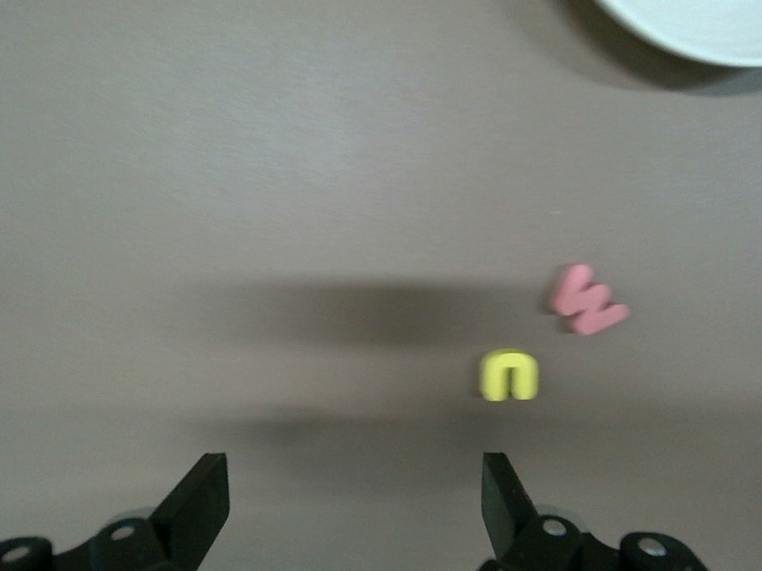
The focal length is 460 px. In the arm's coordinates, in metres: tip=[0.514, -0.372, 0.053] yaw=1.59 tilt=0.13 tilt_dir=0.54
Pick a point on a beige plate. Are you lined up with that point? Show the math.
Beige plate: at (703, 30)
Going straight down, the gripper lands at: (355, 393)
Gap right in the image ≈ 0.146 m
Gap up in the image ≈ 0.159 m
Image right, in the arm's axes = (cos(yaw), sin(yaw)) = (cos(1.59), sin(1.59)) = (-0.019, 1.000)
Image up, in the arm's axes = (-sin(yaw), cos(yaw)) = (-1.000, -0.019)
Move = gap right · image right + gap up · image up = 0.146 · (-0.019, 1.000) + 0.159 · (-1.000, -0.019) = (-0.162, 0.143) m
New position = tip + move = (0.514, -0.372) + (-0.162, 0.143) = (0.352, -0.229) m
Distance to move = √((-0.162)² + 0.143²) = 0.216 m
Lined up (within 0.02 m)? 0.216 ≥ 0.02, so no
